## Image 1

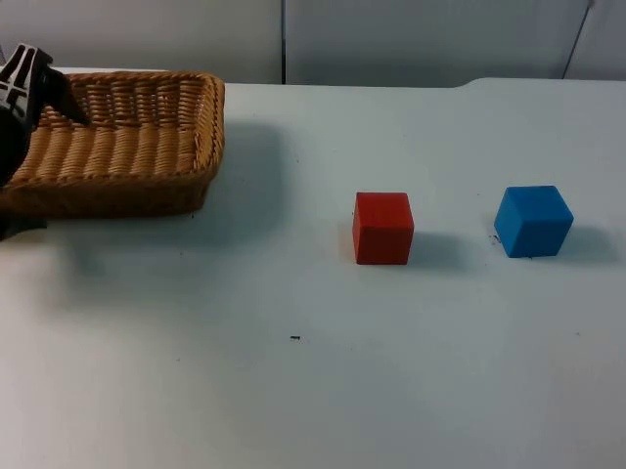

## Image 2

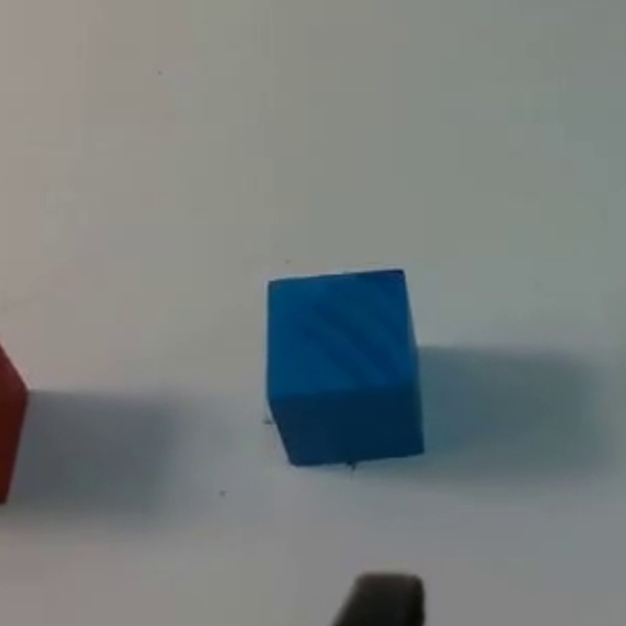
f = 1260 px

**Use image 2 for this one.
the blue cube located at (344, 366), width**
I'd say 0.051 m.

